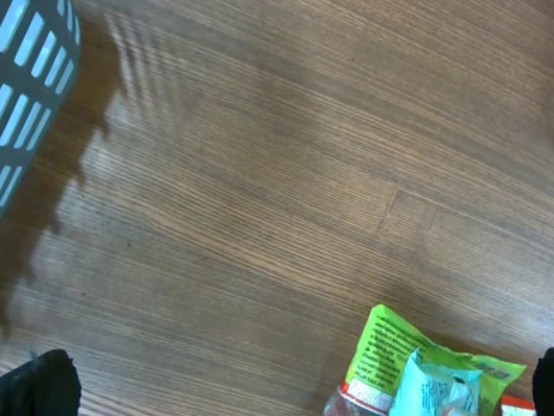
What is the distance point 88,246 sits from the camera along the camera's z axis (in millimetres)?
325

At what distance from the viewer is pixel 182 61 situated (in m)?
0.33

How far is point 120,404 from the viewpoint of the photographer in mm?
330

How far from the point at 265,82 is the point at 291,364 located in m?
0.21

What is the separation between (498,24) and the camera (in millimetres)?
361

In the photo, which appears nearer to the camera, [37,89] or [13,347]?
[37,89]

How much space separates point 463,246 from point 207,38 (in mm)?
252

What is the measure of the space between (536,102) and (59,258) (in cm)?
38.7

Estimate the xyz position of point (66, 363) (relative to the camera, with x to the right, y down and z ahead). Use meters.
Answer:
(-0.043, 0.032, 0.096)

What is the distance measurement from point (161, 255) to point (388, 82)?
8.43 inches

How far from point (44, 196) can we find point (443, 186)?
293 millimetres

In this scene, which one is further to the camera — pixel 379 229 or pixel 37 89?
pixel 379 229

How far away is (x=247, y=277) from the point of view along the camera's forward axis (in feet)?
1.11

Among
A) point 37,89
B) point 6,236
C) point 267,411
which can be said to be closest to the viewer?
point 37,89

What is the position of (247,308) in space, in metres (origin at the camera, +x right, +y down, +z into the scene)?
(-0.021, 0.074, 0.339)

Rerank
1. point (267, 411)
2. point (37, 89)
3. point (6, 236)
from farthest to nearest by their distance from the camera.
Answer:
1. point (267, 411)
2. point (6, 236)
3. point (37, 89)

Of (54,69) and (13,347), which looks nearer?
(54,69)

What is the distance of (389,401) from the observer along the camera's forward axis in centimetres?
32.3

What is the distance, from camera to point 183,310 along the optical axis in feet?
1.09

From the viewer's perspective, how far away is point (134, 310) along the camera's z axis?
1.082ft

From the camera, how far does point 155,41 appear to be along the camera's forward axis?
1.078ft

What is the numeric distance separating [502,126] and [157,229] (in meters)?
0.28

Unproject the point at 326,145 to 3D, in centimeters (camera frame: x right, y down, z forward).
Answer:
(3.8, -4.7, 34.5)
